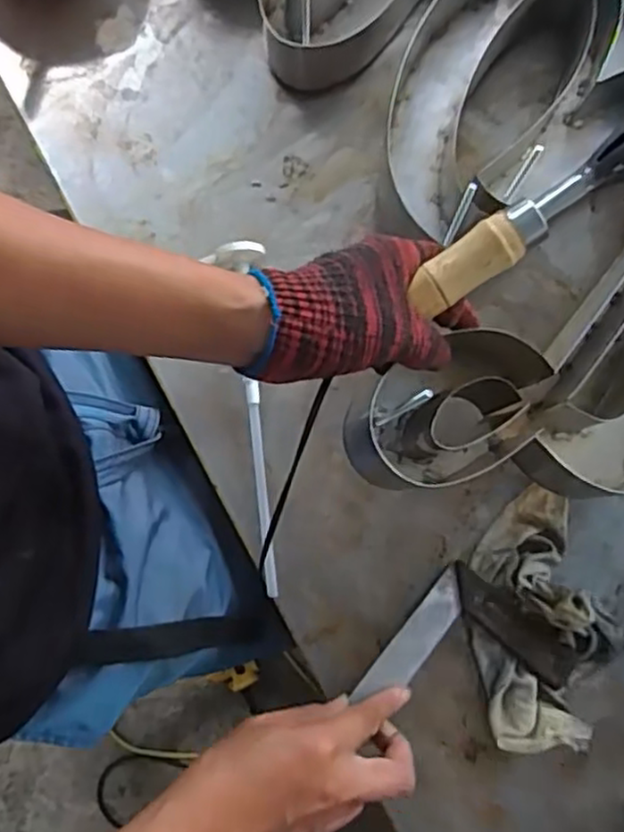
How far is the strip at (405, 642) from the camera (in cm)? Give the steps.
Endpoints: (455, 567), (349, 703)
Physical size ≈ 12.3 cm
Size in the image = √((455 − 349)² + (703 − 567)²) = 172 px
Focal length ≈ 710 px
Distance = focal length × physical size ÷ size in the image = 710 × 12.3 ÷ 172 = 50.8 cm
